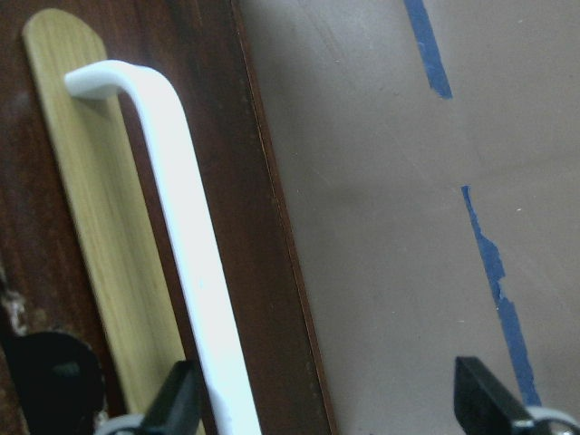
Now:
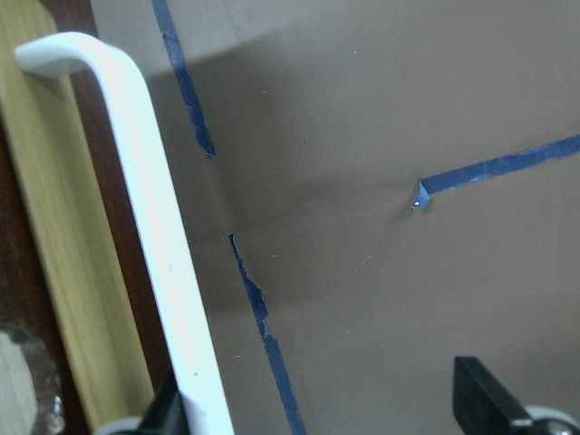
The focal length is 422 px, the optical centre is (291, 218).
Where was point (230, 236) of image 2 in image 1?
[464, 188]
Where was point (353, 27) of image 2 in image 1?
out of view
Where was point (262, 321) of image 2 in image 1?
[496, 282]
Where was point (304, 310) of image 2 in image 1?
[553, 270]
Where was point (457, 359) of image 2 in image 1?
on the gripper
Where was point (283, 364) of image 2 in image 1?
[520, 331]
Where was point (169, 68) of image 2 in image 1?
[401, 4]
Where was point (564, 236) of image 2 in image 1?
out of view
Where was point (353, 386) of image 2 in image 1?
out of view
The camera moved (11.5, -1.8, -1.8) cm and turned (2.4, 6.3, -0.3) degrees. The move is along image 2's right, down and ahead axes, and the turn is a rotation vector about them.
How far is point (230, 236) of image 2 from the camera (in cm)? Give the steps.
Match in image 1: (464, 188)
Lens distortion: small
With the camera's turn undone = (464, 188) rotated by (-2.4, -6.3, 0.3) degrees = (412, 207)
Parallax in x = 412 - 230 = 182 px
Pixels from centre = 412 - 291 = 121 px
Depth = (focal length * move right - pixels from centre * move ahead) / parallax = (422 * 11.5 - 121 * (-1.8)) / 182 = (4853 - (-217.8)) / 182 = 5070.8 / 182 = 27.9 cm
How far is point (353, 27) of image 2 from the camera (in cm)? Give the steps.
Match in image 1: out of view, so can't triangulate
Depth by eye ≈ 24.0 cm
